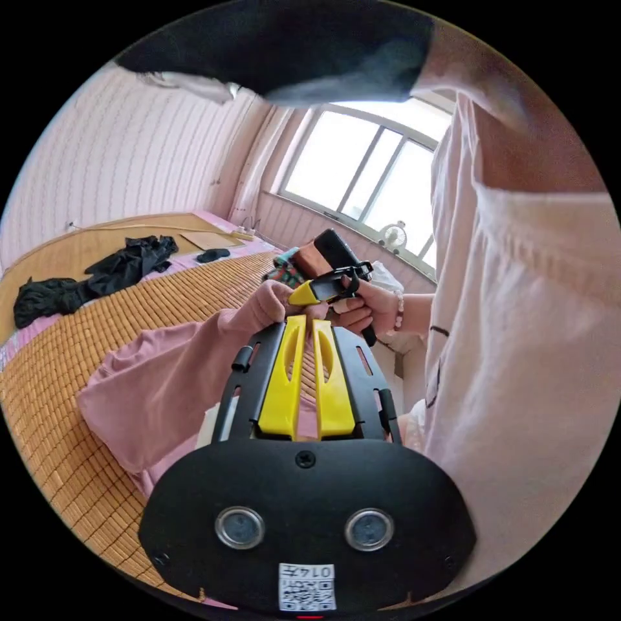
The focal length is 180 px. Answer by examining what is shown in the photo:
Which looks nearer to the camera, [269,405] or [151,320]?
[269,405]

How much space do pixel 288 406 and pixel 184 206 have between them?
215.7cm

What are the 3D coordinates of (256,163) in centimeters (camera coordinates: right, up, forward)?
(-62.2, 168.3, 151.2)

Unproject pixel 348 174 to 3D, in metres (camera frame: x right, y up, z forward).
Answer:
(0.391, 1.571, 1.621)

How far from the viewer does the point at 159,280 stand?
1.967 feet

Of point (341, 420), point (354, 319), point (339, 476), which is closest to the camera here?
point (339, 476)

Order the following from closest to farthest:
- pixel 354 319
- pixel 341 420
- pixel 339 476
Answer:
pixel 339 476, pixel 341 420, pixel 354 319

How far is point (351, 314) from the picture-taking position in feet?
0.836

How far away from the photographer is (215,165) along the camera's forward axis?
133.5 centimetres

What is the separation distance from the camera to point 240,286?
83.1 centimetres

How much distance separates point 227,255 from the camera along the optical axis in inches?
40.07

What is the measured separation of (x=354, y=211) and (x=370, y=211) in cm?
18.1

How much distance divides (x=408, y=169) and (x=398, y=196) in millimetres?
339

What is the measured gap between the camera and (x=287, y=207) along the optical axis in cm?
186.1

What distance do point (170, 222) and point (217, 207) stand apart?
84.4 cm

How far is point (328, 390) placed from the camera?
0.075m

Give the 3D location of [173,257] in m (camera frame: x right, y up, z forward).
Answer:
(-0.734, 0.314, 0.762)

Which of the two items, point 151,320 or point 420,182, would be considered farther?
point 420,182

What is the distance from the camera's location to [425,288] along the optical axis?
1608 mm

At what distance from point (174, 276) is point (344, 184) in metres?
1.910

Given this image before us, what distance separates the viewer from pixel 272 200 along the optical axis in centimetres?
187.8

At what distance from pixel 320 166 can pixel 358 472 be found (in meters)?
2.433
